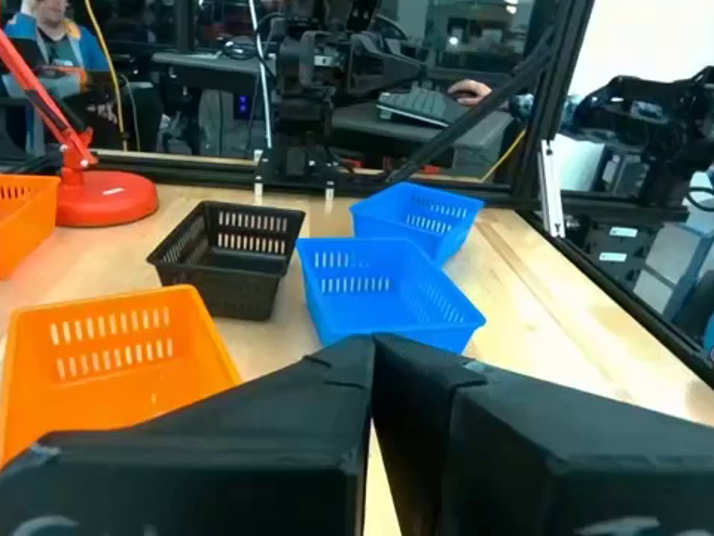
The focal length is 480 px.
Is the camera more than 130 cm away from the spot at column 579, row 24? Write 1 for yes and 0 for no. 0
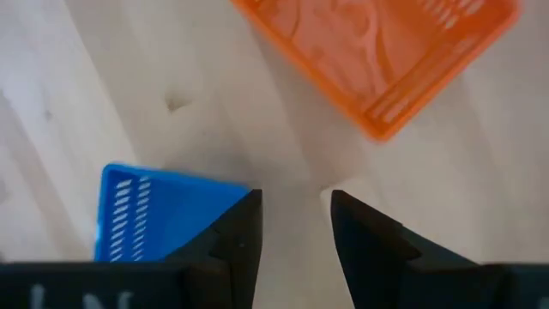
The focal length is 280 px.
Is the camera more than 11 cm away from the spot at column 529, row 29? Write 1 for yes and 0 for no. 1
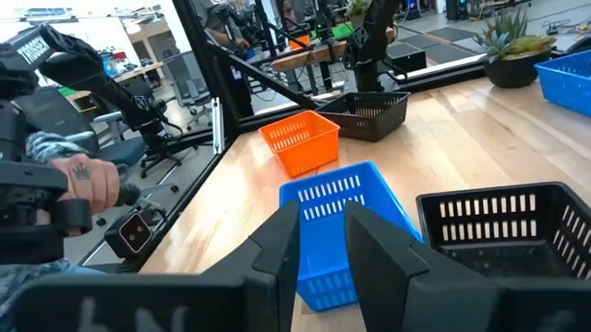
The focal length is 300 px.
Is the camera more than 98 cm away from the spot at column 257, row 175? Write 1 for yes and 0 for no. 0
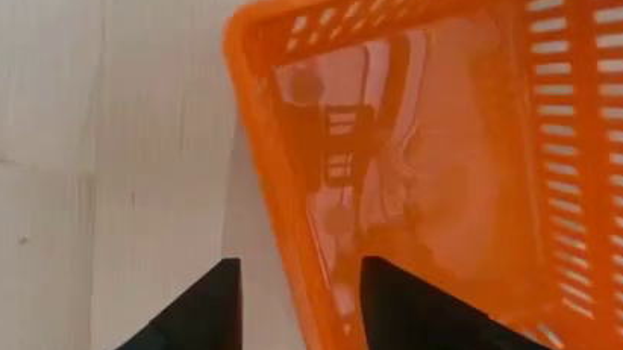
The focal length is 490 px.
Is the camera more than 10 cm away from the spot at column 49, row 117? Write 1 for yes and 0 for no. 1
